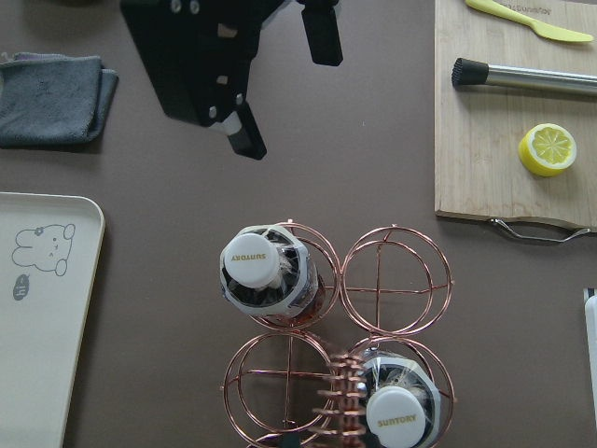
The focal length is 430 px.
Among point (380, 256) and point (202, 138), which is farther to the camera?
point (202, 138)

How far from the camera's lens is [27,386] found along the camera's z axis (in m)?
0.432

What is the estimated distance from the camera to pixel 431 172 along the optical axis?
0.521 m

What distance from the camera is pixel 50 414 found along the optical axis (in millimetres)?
425

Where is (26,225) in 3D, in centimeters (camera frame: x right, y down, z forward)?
(-30.4, -0.1, 48.3)

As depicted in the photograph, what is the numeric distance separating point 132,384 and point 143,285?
10.1cm

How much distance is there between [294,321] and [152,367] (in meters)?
0.171

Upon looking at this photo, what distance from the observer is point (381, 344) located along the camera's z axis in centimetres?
45.7

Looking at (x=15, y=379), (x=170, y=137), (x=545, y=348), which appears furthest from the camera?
(x=170, y=137)

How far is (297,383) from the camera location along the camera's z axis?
44.3 centimetres

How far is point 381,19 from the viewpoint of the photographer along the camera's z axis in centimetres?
58.9

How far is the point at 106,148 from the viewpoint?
1.695 feet

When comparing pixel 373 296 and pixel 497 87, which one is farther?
pixel 497 87

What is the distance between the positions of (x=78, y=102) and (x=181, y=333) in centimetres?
30.5

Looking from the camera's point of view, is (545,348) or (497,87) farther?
(497,87)

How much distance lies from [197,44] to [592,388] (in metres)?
0.505

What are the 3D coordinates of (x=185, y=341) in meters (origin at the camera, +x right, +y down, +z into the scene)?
(-0.119, 0.120, 0.452)

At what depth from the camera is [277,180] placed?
51.1 centimetres

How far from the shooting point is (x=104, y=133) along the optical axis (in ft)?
1.716

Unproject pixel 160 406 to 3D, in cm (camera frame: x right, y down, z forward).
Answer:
(-13.8, 18.0, 43.2)

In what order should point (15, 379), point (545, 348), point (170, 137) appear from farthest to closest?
point (170, 137) > point (545, 348) > point (15, 379)

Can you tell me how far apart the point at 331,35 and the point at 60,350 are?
402mm

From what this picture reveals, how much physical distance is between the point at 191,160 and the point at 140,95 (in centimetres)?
11.2
